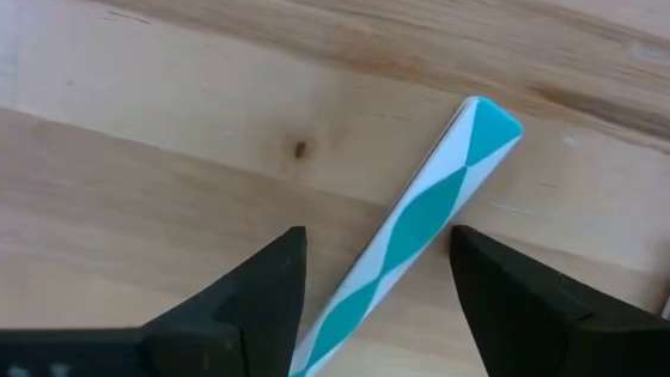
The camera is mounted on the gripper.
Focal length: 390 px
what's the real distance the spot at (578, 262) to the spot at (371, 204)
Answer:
~6.0 cm
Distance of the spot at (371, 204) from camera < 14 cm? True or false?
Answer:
True
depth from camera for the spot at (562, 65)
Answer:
~8.8 cm
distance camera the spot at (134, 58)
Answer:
~9.4 cm
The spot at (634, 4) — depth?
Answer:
~8.3 cm
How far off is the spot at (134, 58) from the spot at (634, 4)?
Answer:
~11.6 cm
